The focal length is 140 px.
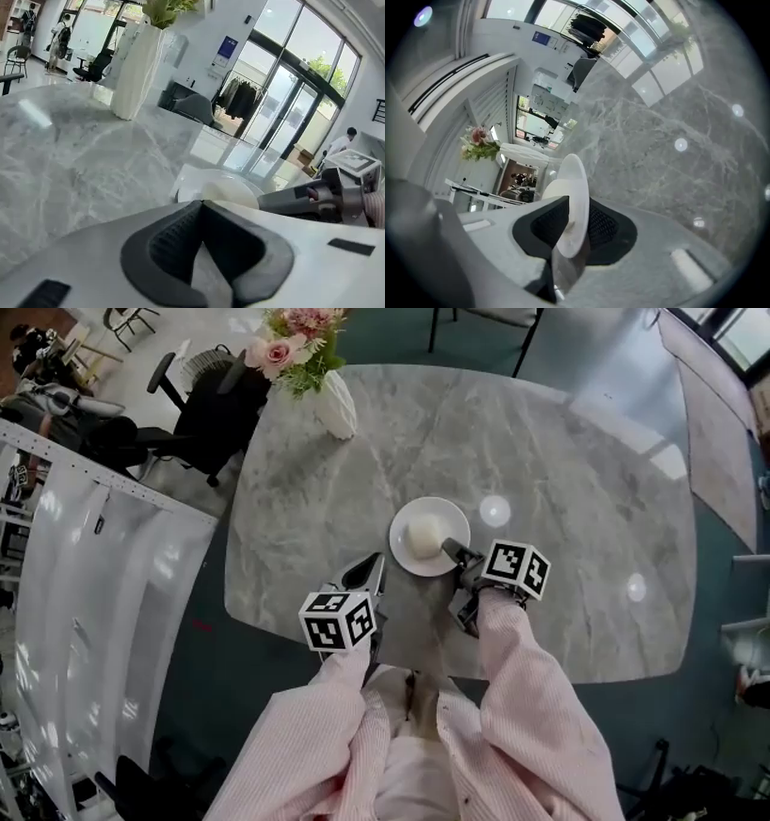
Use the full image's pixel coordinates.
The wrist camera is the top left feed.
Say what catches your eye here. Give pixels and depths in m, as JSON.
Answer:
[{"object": "plate", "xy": [214, 191], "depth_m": 0.237}]

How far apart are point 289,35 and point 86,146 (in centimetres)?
438.1

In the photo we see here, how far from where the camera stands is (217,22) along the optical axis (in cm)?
230.4

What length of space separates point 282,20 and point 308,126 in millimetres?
2977

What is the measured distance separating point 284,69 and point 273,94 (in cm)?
70.5

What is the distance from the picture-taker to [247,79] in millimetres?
2964

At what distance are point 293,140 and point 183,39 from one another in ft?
12.676

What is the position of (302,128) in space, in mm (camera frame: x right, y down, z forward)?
(3110, -633, 3355)

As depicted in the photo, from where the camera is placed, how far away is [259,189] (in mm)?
312

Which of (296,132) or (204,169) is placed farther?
(296,132)

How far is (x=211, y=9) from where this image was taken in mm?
2171

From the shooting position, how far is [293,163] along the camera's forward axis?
3.325 m

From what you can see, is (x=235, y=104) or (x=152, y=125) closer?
(x=152, y=125)

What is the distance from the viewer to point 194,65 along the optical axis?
2.767m

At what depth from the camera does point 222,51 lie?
2583mm

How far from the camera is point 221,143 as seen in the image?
0.505 metres

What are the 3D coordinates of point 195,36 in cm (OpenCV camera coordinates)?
(3.8, -256.4, 249.0)

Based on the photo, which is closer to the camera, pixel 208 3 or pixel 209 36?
pixel 208 3
